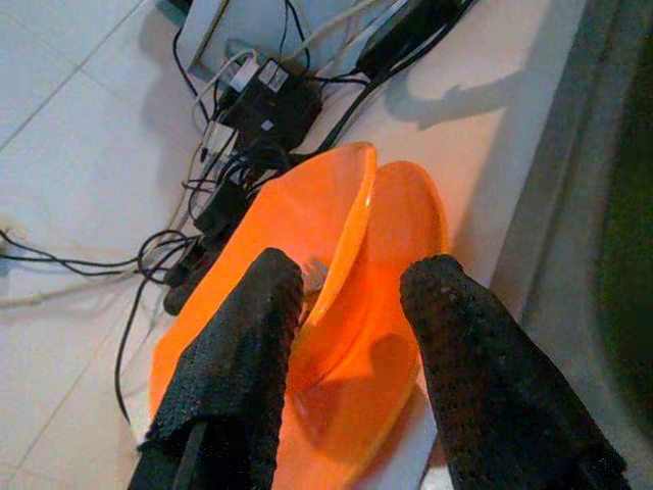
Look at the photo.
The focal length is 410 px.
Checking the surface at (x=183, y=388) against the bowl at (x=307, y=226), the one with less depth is the surface at (x=183, y=388).
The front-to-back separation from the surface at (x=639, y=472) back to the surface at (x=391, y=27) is 345 mm.
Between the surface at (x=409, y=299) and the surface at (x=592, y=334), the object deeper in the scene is the surface at (x=592, y=334).
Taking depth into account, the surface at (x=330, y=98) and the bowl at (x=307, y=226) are 382 mm apart.
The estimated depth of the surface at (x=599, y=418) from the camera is 121 mm.
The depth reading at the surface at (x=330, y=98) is 614 mm.
